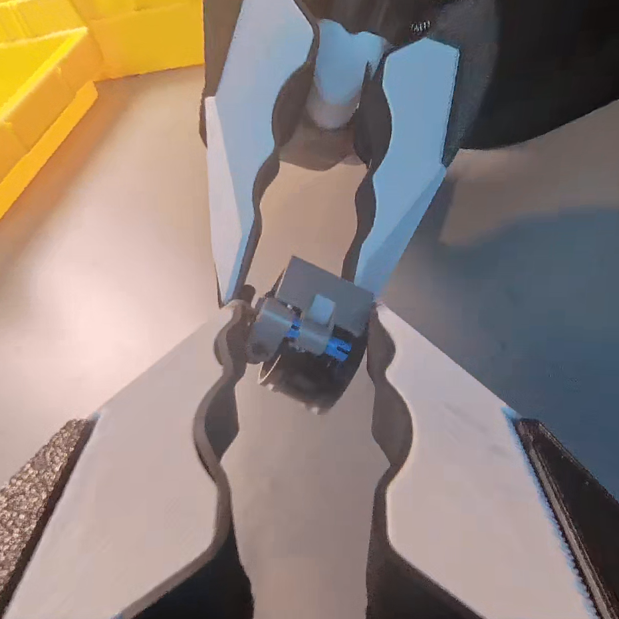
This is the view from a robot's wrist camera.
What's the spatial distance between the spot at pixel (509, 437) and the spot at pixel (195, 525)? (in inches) 2.1
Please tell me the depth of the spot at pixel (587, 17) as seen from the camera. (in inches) 12.8
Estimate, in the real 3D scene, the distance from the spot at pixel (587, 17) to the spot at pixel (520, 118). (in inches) 2.7
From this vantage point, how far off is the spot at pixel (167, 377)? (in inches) 4.1
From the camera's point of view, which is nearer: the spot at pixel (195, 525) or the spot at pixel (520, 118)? spot at pixel (195, 525)
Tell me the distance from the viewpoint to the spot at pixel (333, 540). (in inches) 7.1
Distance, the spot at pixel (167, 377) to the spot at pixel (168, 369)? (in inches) 0.1
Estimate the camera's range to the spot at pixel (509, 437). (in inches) 3.5
